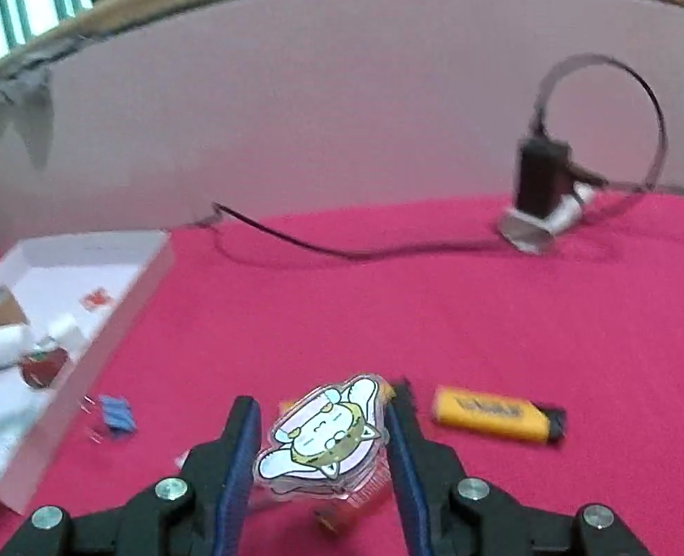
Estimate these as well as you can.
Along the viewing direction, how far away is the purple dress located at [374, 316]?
There isn't a purple dress in this view.
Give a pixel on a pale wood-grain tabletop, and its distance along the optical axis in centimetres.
I don't see the pale wood-grain tabletop anywhere in the frame.
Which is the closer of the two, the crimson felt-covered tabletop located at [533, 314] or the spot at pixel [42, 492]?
the spot at pixel [42, 492]
